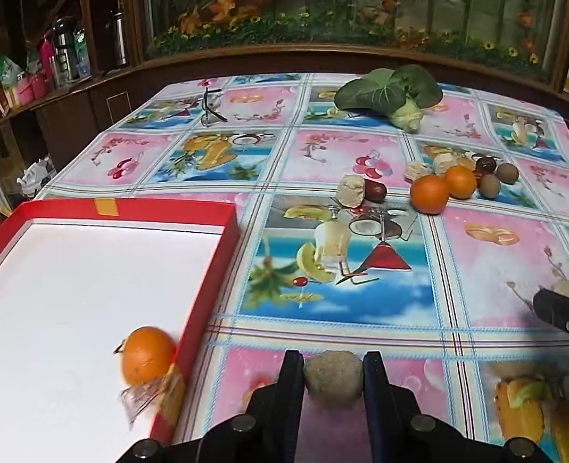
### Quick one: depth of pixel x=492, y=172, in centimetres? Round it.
About 30 cm.

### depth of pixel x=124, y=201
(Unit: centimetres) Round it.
About 24 cm.

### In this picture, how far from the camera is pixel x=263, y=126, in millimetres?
About 398 mm.

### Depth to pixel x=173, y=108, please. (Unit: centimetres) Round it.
About 48 cm.

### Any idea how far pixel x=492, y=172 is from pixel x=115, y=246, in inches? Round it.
About 14 in.

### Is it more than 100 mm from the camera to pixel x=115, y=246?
Yes.

